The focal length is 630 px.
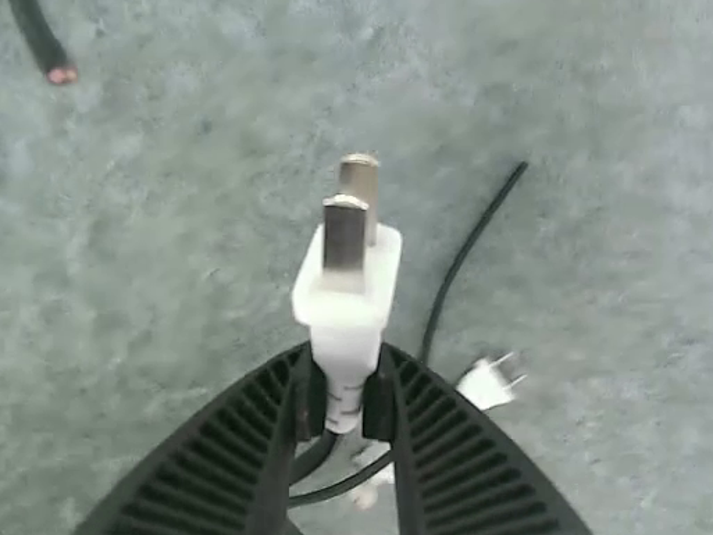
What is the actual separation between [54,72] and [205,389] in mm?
136

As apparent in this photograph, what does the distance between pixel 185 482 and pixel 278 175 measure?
191mm

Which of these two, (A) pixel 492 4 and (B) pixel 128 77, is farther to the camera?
(A) pixel 492 4

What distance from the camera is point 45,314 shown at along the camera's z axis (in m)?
0.244

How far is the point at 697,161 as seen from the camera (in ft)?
1.143

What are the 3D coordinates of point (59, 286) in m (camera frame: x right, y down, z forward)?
(-0.113, 0.007, 0.244)

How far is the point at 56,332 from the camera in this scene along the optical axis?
0.806 ft

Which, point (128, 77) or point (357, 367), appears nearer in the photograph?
point (357, 367)

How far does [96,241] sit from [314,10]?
0.130m

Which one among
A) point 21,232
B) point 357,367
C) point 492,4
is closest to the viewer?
point 357,367

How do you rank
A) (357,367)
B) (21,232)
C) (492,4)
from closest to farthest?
1. (357,367)
2. (21,232)
3. (492,4)

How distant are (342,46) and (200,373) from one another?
15.2cm

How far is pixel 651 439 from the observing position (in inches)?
14.03

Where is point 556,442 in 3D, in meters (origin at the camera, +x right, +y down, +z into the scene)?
(0.107, 0.094, 0.339)

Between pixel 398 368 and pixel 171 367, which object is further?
pixel 171 367

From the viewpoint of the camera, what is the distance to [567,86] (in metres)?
0.316

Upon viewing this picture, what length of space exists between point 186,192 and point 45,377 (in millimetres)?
89

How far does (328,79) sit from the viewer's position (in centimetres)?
27.3

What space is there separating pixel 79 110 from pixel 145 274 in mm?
66

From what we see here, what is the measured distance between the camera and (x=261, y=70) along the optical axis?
262mm

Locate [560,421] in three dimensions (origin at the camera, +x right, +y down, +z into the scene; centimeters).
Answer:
(10.9, 8.3, 33.8)

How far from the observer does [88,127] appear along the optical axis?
0.242 meters

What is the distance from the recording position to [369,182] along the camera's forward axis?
10.8 cm
